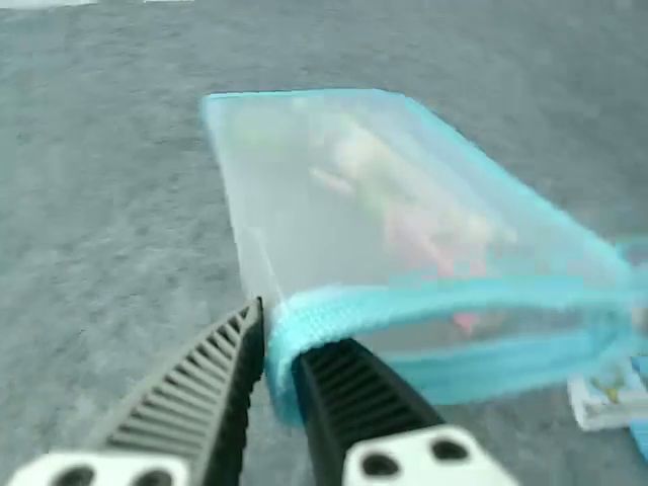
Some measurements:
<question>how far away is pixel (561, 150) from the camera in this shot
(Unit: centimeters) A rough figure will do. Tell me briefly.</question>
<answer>About 28 cm from the camera.</answer>
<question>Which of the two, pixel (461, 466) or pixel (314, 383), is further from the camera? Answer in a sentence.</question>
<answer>Pixel (314, 383) is deeper.</answer>
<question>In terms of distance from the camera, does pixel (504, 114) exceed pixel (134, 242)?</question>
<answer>Yes.</answer>
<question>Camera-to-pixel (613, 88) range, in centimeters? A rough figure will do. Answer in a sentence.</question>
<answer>Pixel (613, 88) sits about 32 cm away.</answer>
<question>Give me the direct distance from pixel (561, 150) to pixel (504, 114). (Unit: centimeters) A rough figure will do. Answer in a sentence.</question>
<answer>It's about 4 cm.</answer>
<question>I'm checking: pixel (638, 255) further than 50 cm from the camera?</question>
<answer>No.</answer>
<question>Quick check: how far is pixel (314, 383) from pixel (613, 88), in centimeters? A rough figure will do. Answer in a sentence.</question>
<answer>I get 33 cm.</answer>
